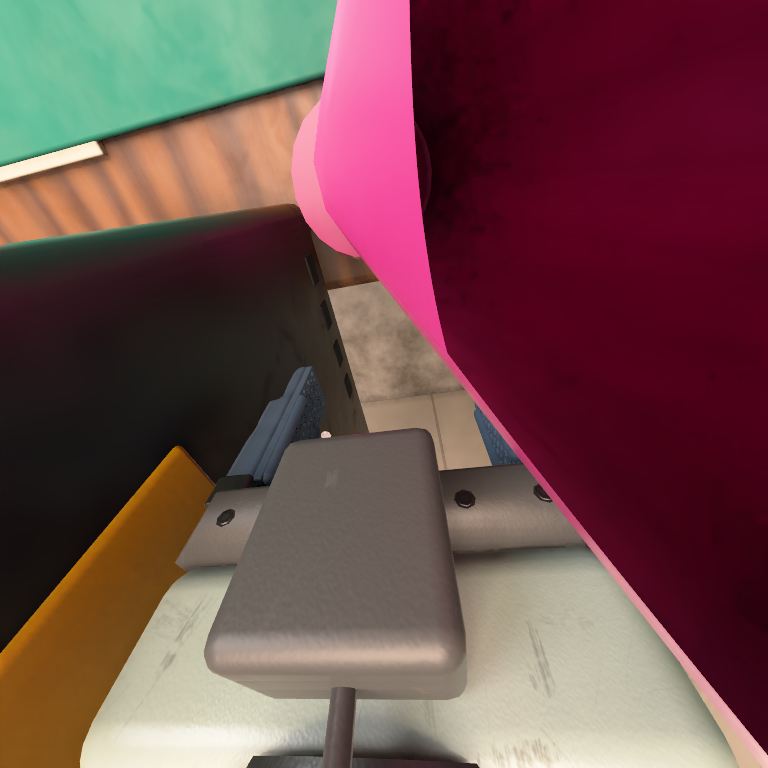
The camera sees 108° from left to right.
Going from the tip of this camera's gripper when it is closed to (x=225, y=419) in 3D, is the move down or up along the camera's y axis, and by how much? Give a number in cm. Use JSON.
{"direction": "down", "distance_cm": 2.2}

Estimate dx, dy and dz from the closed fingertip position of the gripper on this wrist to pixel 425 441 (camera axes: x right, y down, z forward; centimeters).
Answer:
(0.4, 1.6, -10.6)

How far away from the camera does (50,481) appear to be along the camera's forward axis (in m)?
0.07

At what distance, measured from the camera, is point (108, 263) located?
90 millimetres

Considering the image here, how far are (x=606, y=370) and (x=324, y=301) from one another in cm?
29.0

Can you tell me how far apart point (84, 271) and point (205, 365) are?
4.9 centimetres

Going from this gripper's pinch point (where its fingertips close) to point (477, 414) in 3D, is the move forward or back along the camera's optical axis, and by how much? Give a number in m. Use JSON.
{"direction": "back", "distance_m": 0.025}

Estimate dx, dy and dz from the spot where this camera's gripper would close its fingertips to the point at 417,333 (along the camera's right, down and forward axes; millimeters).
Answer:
(136, -207, 1001)

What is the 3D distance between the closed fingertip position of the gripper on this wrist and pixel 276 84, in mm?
282

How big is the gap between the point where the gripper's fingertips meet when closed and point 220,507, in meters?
0.10

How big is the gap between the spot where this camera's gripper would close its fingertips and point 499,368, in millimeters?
97

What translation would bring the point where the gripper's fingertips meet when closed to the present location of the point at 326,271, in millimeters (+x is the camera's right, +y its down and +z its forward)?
(-74, -132, 178)

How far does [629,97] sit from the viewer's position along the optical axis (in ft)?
0.24

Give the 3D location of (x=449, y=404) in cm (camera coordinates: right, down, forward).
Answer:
(29.6, 9.3, 124.8)

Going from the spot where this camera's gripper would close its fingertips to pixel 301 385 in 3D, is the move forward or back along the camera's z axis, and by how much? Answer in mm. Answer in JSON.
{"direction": "back", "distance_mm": 19}

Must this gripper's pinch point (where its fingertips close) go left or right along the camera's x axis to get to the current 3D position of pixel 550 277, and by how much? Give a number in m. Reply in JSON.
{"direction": "right", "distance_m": 0.051}

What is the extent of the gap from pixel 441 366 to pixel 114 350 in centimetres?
121.5

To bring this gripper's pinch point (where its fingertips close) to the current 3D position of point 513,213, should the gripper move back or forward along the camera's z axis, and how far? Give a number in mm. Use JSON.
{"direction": "back", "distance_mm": 38}

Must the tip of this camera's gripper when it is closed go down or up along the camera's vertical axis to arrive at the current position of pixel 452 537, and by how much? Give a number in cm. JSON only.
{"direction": "down", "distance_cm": 3.7}

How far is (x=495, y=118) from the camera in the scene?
12.4 centimetres
